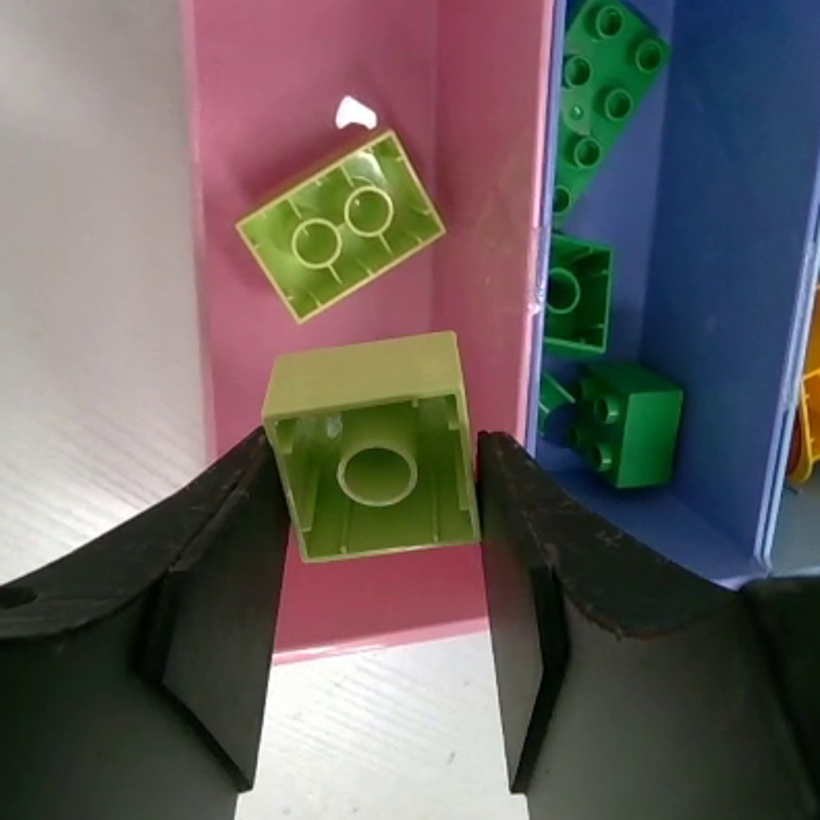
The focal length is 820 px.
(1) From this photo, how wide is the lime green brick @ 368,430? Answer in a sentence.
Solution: For the lime green brick @ 368,430, the width is 3.1cm.
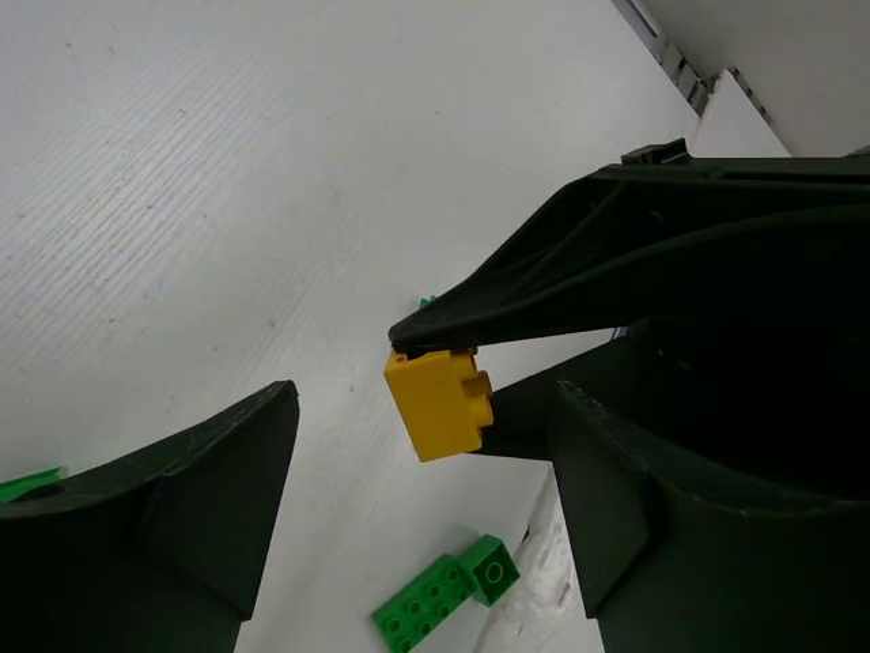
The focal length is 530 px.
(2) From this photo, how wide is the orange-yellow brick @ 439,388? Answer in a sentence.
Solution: For the orange-yellow brick @ 439,388, the width is 2.8cm.
